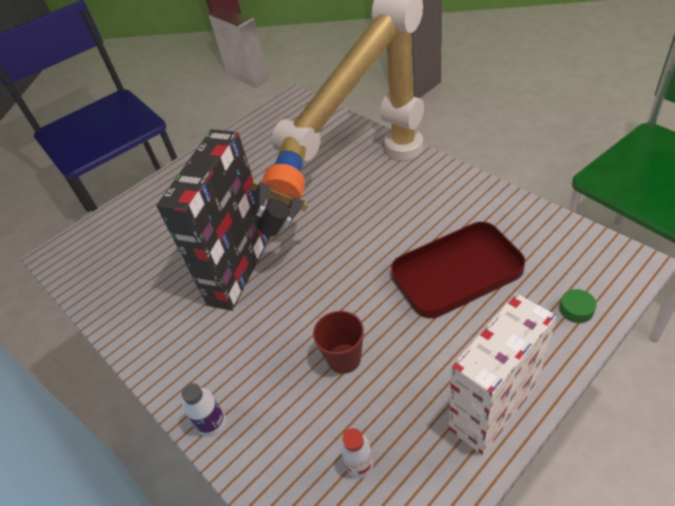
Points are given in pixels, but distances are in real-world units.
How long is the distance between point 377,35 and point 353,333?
579 mm

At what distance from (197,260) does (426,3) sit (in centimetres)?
208.8

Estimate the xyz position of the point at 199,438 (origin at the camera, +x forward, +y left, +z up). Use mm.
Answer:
(932, 228, -306)

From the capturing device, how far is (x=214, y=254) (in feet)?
3.29

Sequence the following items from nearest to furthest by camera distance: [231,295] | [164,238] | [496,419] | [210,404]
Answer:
[496,419] → [210,404] → [231,295] → [164,238]

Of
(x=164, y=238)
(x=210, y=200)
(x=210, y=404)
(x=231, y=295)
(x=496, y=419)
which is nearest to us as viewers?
(x=496, y=419)

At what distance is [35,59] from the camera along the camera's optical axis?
2182 mm

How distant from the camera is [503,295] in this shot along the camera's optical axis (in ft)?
3.42

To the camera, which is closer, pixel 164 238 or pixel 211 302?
pixel 211 302

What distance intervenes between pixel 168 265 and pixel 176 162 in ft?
1.17

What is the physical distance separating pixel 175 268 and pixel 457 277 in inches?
23.08

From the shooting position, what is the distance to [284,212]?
1002 mm

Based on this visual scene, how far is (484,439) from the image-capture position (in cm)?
81.1

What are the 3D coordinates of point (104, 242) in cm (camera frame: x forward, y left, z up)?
(127.9, 52.9, 2.3)

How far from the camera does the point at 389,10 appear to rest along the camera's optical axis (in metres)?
1.08

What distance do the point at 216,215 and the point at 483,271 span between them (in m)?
0.51

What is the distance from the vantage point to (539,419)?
87.9cm

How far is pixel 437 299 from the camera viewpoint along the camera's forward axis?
1.05 metres

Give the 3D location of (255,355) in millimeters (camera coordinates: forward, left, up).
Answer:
(1024, 149, -187)

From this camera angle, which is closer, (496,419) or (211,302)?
(496,419)

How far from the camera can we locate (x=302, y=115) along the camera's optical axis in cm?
114.9

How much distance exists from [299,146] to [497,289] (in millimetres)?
477
